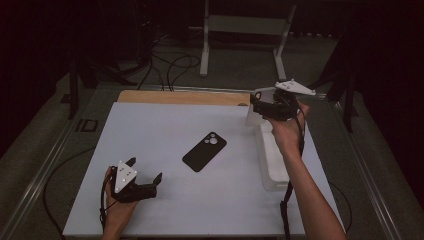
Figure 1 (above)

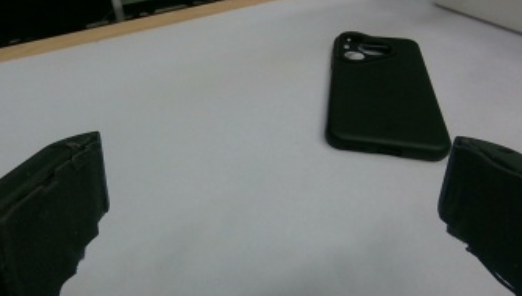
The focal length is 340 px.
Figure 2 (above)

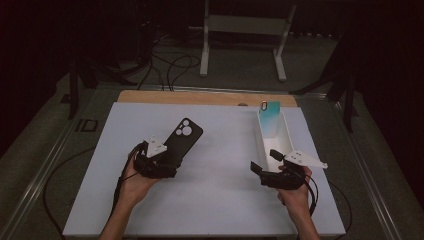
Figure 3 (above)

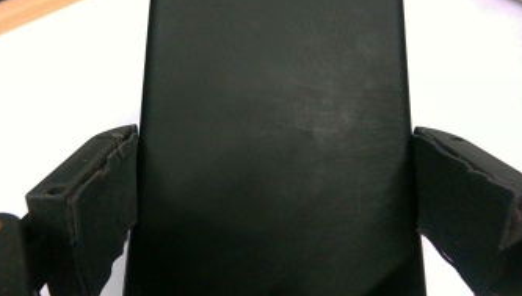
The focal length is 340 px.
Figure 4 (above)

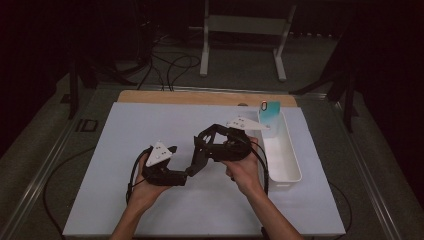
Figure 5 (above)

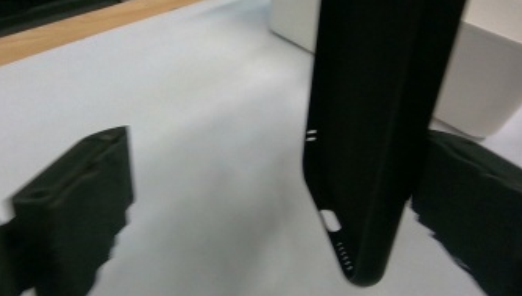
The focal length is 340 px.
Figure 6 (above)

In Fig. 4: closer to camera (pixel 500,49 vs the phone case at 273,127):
the phone case at 273,127
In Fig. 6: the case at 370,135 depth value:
9 cm
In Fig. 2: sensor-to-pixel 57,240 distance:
7 cm
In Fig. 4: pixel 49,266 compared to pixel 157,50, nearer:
pixel 49,266
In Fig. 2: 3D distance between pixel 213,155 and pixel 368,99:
12 cm
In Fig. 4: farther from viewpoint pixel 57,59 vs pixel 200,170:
pixel 57,59
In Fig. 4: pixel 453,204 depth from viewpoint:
8 cm
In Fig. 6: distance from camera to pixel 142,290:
20 cm
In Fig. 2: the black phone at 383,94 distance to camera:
26 cm
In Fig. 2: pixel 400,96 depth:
26 cm
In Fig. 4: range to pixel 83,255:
7 cm
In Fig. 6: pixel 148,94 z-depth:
31 cm
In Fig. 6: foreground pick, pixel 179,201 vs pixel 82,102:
pixel 179,201
